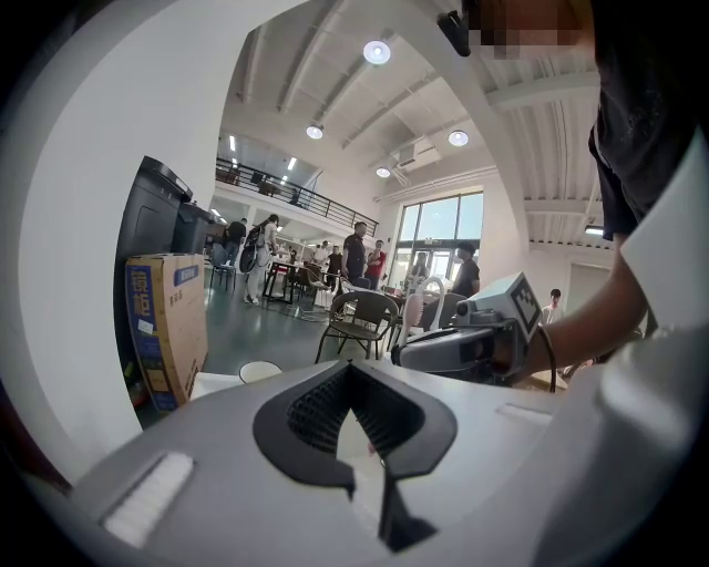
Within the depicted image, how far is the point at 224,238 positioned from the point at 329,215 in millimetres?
3788

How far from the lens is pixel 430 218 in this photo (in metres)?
5.730

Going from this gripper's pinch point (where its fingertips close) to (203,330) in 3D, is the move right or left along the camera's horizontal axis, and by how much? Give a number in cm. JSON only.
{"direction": "left", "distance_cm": 101.4}

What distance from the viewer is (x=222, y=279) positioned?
3236 millimetres

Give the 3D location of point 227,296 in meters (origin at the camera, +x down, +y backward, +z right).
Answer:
(0.256, -2.454, -2.140)

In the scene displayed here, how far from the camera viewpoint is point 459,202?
15.862 feet

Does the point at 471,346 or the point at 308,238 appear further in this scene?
the point at 308,238

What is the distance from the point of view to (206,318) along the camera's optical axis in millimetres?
1506

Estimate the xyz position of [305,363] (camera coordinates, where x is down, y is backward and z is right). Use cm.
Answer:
(75.1, -139.6, -43.7)

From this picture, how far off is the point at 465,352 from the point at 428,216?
6.810 metres

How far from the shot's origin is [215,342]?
46.08 inches

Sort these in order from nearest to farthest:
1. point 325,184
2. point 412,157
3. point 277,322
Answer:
point 277,322 < point 412,157 < point 325,184

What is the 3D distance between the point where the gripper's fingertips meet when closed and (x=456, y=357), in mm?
94

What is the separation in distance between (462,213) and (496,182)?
4.797 feet

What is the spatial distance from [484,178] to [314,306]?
19.921 ft

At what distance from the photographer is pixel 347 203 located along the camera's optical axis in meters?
6.459

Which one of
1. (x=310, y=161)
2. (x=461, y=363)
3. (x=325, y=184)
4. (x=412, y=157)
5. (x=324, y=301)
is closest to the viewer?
(x=461, y=363)

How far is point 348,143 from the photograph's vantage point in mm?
5084

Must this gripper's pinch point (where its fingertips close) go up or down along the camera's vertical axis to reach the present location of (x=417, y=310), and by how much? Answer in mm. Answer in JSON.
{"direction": "up", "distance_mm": 24}

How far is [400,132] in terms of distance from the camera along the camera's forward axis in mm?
4376

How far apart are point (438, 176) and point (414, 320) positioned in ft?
21.141

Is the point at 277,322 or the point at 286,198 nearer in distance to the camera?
the point at 277,322

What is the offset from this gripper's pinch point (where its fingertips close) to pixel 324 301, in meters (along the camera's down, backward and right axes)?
(0.392, -3.455, -0.645)

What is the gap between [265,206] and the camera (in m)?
4.859

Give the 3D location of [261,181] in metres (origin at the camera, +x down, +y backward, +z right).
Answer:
(-3.401, -4.759, -3.094)

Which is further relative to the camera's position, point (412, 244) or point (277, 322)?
point (412, 244)

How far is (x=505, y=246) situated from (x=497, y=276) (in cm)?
81.5
